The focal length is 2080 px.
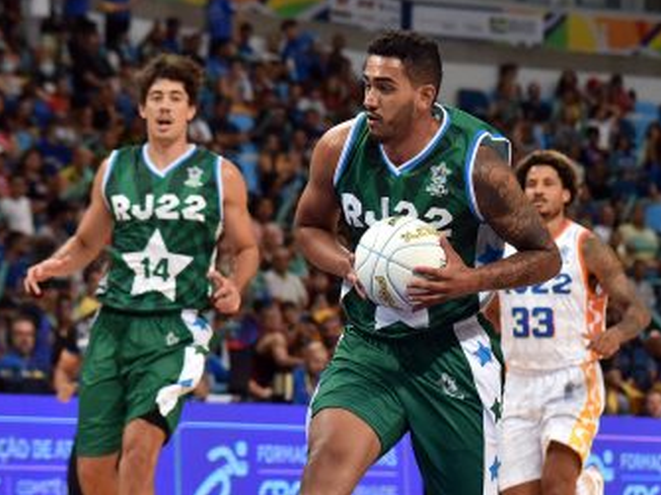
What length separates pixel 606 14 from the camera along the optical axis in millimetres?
36618

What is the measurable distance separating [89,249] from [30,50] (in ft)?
50.1

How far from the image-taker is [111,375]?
1004 centimetres

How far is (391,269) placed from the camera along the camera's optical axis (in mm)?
6812

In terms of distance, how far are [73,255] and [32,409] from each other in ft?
20.3

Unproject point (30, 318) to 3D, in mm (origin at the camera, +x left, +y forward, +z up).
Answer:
(2619, 18220, -621)

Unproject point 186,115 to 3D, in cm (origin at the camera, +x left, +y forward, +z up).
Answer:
(72, 1039, 66)

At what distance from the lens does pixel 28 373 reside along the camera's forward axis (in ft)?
57.1

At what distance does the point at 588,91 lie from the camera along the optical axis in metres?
34.2

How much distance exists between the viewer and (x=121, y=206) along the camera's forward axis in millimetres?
10294

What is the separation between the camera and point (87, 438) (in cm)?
1011

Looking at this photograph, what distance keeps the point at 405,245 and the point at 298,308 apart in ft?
46.0

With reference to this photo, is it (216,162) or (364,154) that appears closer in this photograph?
(364,154)

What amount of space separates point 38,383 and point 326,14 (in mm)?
16689

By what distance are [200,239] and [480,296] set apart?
3.02 m

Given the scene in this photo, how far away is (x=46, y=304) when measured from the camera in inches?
746

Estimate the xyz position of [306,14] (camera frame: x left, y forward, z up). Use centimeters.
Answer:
(37, 3262, 363)

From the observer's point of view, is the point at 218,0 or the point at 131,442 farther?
the point at 218,0

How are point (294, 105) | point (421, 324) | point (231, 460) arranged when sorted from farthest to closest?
point (294, 105) → point (231, 460) → point (421, 324)

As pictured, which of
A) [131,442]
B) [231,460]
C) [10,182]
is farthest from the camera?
[10,182]

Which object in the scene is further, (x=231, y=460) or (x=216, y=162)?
(x=231, y=460)

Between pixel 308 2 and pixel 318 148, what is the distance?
25509mm

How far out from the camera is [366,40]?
110 ft
